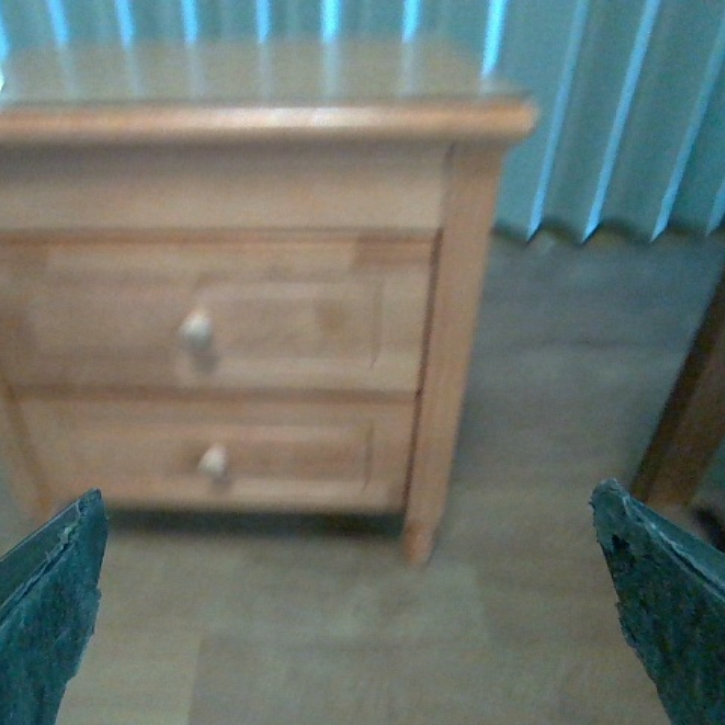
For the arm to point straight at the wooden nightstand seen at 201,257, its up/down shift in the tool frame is 9.0 cm down.
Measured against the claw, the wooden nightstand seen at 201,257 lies left.
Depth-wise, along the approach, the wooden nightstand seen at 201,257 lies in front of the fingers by 37.6 cm.
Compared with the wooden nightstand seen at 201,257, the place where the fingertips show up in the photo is lower.
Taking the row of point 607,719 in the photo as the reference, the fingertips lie above it.
